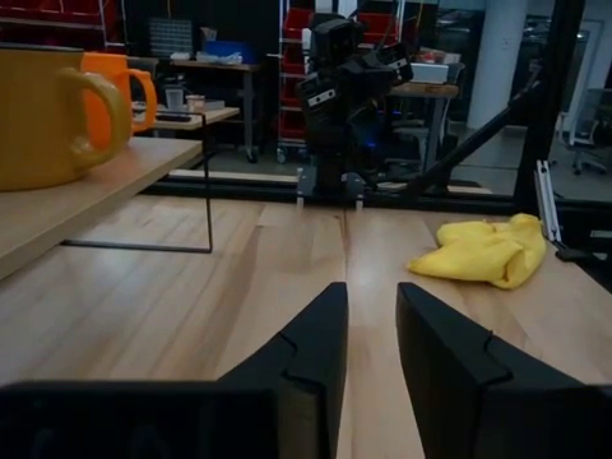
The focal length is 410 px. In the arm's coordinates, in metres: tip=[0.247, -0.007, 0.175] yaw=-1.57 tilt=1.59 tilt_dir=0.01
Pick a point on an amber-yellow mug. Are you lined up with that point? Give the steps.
Amber-yellow mug: at (12, 145)
Spot straight below the gripper: below the picture
Gap right in the picture ≈ -0.237 m
Gap up in the picture ≈ 0.183 m
Picture right, in the arm's axes = (cos(yaw), sin(yaw)) = (cos(-1.57), sin(-1.57)) = (0.001, -1.000)
Picture up, in the arm's axes = (-sin(yaw), cos(yaw)) = (1.000, 0.001)
Move = gap right * picture right + gap up * picture up = -0.237 * (0.001, -1.000) + 0.183 * (1.000, 0.001) = (0.183, 0.237) m
Goal = tip + move = (0.247, -0.007) + (0.183, 0.237) = (0.430, 0.230) m
Distance to move = sqrt(0.183^2 + 0.237^2) = 0.299 m
Lined up (within 0.02 m)? 0.299 >= 0.02, so no
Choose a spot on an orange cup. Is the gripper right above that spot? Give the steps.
Orange cup: at (105, 64)
Spot straight below the gripper: below the picture
Gap right in the picture ≈ -0.255 m
Gap up in the picture ≈ 0.343 m
Picture right, in the arm's axes = (cos(yaw), sin(yaw)) = (cos(-1.57), sin(-1.57)) = (0.001, -1.000)
Picture up, in the arm's axes = (-sin(yaw), cos(yaw)) = (1.000, 0.001)
Move = gap right * picture right + gap up * picture up = -0.255 * (0.001, -1.000) + 0.343 * (1.000, 0.001) = (0.343, 0.255) m
Goal = tip + move = (0.247, -0.007) + (0.343, 0.255) = (0.590, 0.248) m
Distance to move = sqrt(0.343^2 + 0.255^2) = 0.427 m
Lined up (within 0.02 m)? 0.427 >= 0.02, so no
